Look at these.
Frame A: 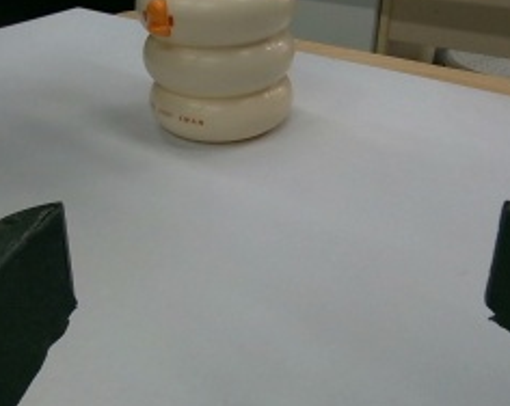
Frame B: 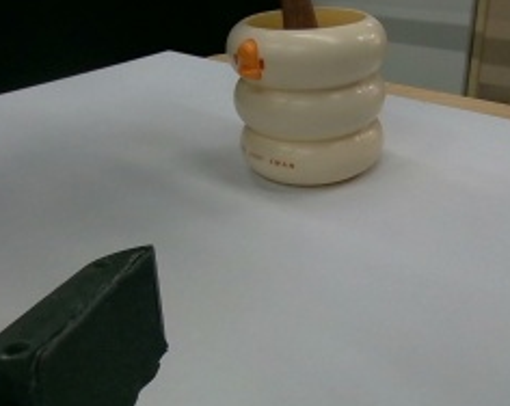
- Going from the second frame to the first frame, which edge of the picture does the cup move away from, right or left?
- right
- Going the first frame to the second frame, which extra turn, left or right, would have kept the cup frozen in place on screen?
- right
